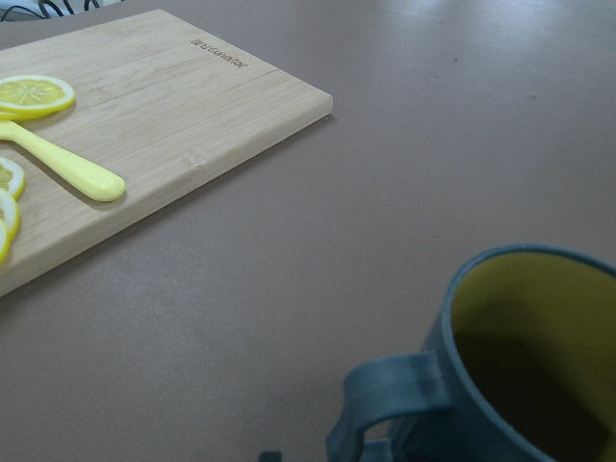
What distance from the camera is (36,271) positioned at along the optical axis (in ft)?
0.775

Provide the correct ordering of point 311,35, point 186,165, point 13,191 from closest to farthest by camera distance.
point 13,191
point 186,165
point 311,35

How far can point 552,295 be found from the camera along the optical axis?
0.160 meters

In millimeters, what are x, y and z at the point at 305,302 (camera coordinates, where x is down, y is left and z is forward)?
(38, 2, 247)

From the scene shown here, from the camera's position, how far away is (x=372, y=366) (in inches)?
5.04

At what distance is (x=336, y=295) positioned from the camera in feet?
0.829

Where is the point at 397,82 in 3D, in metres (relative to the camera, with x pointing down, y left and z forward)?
(-0.150, -0.089, 0.444)

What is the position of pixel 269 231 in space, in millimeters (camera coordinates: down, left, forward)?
(-1, 24, 282)

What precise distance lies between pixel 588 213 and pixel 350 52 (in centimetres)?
28.7

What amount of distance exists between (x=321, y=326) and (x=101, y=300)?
11.7 centimetres

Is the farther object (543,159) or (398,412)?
(543,159)

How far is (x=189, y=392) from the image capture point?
206 mm

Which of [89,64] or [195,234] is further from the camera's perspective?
[89,64]

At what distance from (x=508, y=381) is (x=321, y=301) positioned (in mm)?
101

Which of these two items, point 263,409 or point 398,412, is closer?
point 398,412

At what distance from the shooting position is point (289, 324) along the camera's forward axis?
0.774ft

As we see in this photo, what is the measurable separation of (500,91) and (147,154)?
34.9cm

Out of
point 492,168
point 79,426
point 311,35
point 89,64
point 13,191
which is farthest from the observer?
point 311,35

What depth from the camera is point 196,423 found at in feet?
0.644

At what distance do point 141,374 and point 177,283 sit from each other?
55 millimetres

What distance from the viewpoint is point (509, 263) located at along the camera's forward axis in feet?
0.512

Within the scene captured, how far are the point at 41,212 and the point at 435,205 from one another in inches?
9.78

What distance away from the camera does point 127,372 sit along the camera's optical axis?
209mm
